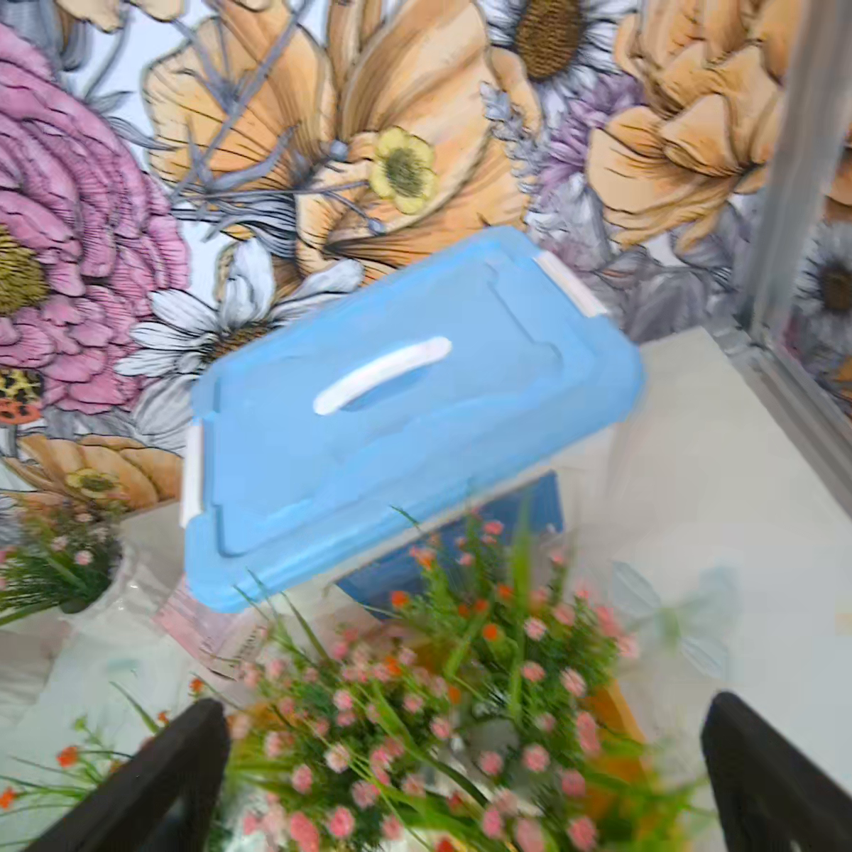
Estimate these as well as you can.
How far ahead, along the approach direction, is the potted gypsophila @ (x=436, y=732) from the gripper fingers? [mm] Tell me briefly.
About 95mm, forward only.

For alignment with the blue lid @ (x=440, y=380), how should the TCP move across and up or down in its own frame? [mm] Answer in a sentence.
It's 15mm left and 24mm down in the gripper's frame.

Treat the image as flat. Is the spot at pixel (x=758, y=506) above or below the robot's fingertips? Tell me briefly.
In the image, the spot at pixel (x=758, y=506) is above the robot's fingertips.

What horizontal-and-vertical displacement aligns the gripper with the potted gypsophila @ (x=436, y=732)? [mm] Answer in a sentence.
Go 13mm left and 144mm down.

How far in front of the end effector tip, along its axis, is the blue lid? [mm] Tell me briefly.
About 256mm, forward only.

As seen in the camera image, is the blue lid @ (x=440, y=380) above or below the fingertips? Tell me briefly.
The blue lid @ (x=440, y=380) appears above the fingertips in the camera image.

